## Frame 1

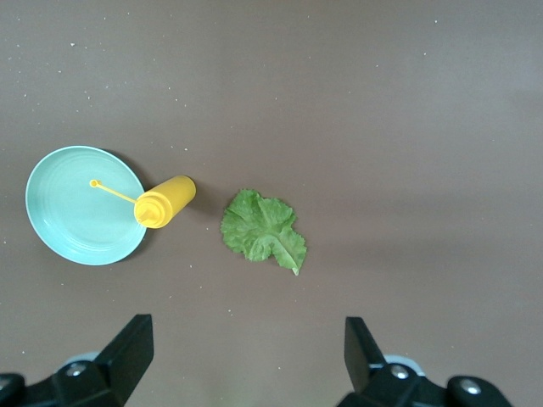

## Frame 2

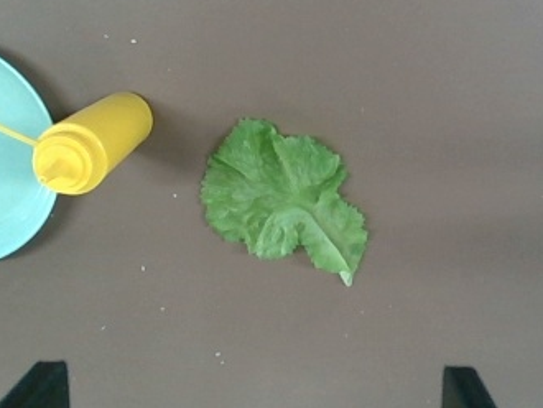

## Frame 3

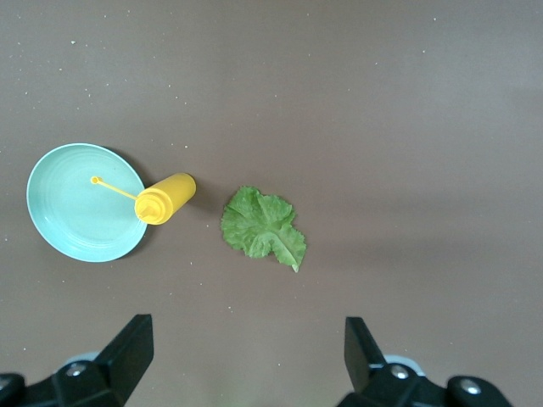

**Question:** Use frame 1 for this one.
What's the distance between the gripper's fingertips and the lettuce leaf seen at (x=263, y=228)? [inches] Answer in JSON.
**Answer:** {"estimate_in": 15.1}

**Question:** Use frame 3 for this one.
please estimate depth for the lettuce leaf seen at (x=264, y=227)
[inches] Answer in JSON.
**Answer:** {"estimate_in": 21.6}

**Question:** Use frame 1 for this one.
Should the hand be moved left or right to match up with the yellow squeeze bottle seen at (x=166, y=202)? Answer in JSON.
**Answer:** {"estimate": "left"}

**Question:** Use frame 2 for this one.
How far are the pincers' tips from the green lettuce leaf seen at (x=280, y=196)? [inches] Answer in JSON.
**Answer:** {"estimate_in": 15.1}

